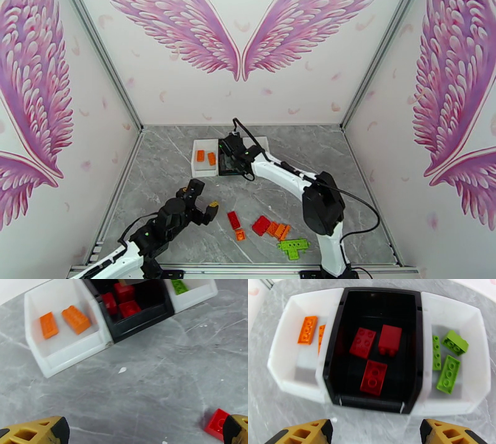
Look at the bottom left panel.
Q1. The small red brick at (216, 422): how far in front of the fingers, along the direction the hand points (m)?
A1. Roughly 0.068 m.

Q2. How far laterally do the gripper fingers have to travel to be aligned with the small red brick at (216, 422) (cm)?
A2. 8.6 cm to the right.

